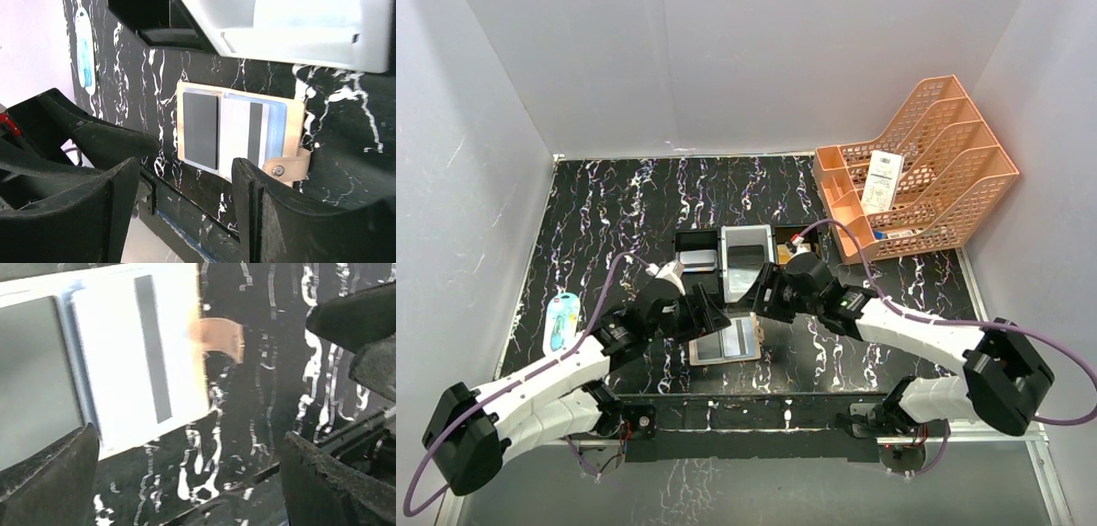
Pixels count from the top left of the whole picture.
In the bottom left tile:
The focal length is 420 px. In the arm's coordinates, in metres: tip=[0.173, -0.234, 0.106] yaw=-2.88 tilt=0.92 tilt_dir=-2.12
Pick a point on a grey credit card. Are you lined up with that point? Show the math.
Grey credit card: pixel (3, 388)
Spot straight below the gripper: (77, 389)
Offset right in the image ≈ -0.035 m
Offset up in the image ≈ 0.008 m
Image right, in the arm's axes = (cos(yaw), sin(yaw)) = (cos(-2.88), sin(-2.88)) = (-0.966, -0.259)
Image up, in the arm's axes = (-sin(yaw), cos(yaw)) = (0.259, -0.966)
Move = offset right × image right + offset up × image up = -0.035 × (-0.966, -0.259) + 0.008 × (0.259, -0.966) = (0.036, 0.001) m
Target = tip + move = (0.173, -0.234) + (0.036, 0.001) = (0.209, -0.233) m
Length of the move = √(0.036² + 0.001²) = 0.036 m
Lined up (within 0.02 m)? 0.036 ≥ 0.02, so no
